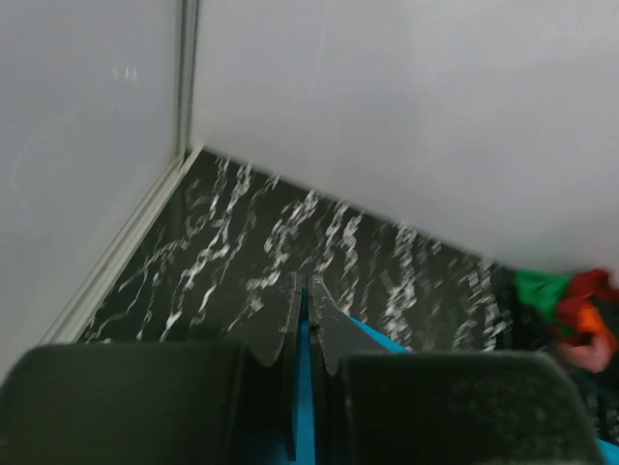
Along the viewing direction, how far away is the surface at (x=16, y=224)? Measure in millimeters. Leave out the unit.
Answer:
424
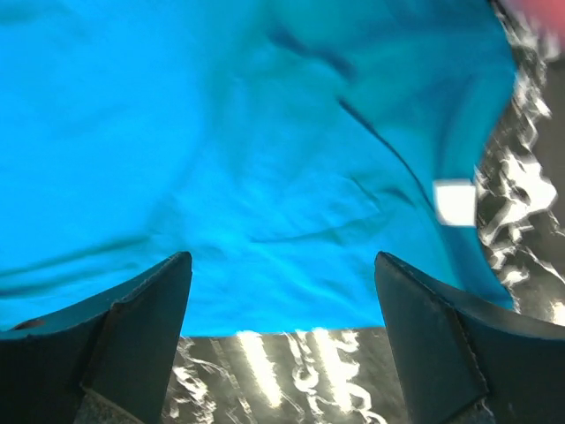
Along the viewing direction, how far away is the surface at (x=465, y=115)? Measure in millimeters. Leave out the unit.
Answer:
186
